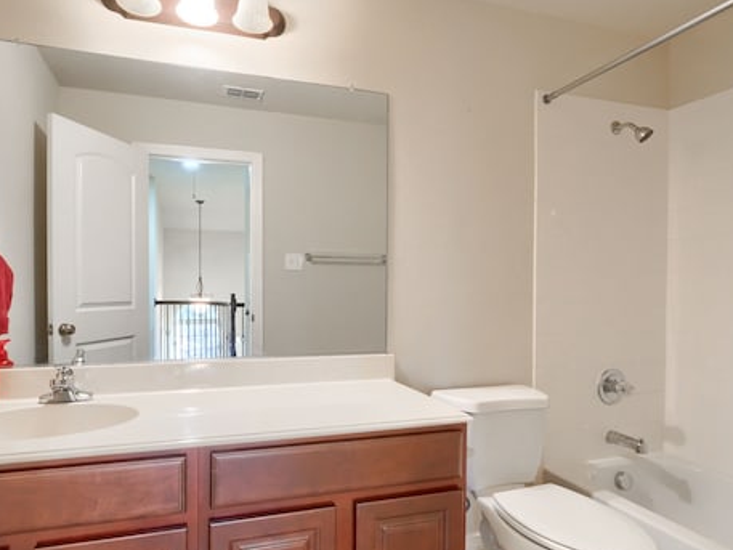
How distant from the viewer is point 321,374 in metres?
1.68

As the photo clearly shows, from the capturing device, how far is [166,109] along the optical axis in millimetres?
1501

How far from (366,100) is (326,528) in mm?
1534

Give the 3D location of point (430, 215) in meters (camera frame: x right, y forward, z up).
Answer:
(0.26, 1.89, 0.25)

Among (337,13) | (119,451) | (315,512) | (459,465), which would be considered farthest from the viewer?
(337,13)

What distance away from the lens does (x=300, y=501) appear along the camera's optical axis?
1.12 metres

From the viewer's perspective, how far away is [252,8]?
147 cm

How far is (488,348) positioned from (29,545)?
68.1 inches

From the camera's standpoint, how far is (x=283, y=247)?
1.69m

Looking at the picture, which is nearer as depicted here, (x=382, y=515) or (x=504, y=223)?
(x=382, y=515)

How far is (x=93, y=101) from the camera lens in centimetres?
141

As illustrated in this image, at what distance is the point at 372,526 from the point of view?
1.20m

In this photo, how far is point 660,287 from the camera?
2.37m

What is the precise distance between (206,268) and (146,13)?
876 mm

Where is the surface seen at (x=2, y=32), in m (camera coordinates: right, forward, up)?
(-1.18, 1.29, 0.78)

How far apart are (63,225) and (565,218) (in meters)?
2.11

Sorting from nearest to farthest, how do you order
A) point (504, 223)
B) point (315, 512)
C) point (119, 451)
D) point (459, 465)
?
point (119, 451)
point (315, 512)
point (459, 465)
point (504, 223)

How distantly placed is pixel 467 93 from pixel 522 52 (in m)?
0.37

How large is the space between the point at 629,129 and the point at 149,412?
2.47 meters

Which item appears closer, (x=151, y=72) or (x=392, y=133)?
(x=151, y=72)

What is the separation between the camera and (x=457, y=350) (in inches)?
75.9

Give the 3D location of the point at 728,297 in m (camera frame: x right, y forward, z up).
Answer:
(1.62, 2.15, -0.11)

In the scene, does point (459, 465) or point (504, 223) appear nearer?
point (459, 465)
